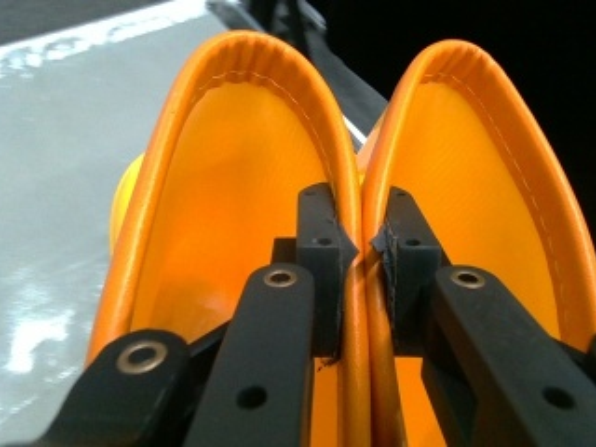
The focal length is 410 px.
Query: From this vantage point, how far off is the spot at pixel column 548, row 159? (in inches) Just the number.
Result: 6.9
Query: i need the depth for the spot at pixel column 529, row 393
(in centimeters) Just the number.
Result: 5.0
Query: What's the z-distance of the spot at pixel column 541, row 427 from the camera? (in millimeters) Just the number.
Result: 45
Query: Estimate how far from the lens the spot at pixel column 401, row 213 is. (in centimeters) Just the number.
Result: 9.7
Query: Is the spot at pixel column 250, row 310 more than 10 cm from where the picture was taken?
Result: no
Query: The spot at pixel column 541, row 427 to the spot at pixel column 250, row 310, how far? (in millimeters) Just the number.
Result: 44
